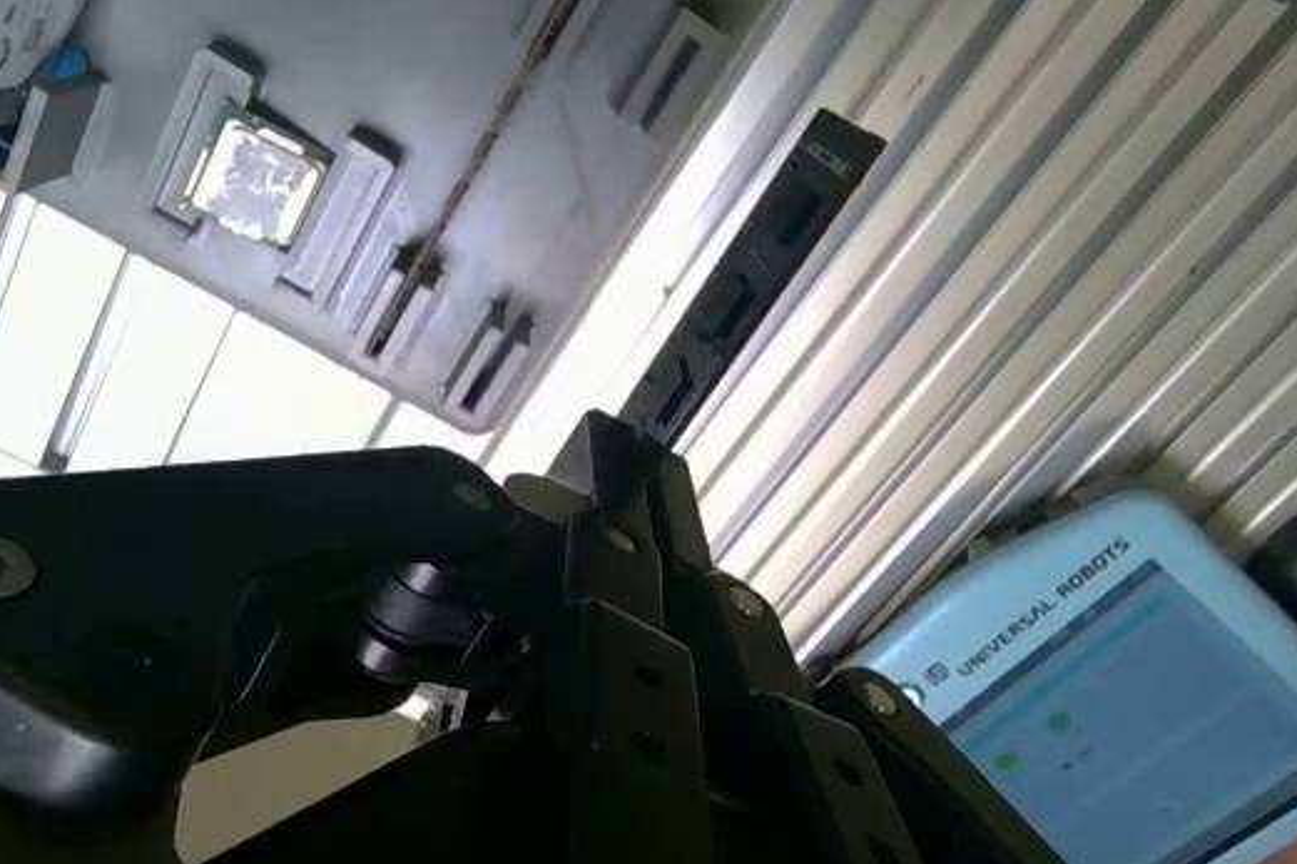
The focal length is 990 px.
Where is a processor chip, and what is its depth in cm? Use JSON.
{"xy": [255, 183], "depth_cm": 30.6}
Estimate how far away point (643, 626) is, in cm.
9.8
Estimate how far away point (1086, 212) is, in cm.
33.4
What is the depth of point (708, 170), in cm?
32.5
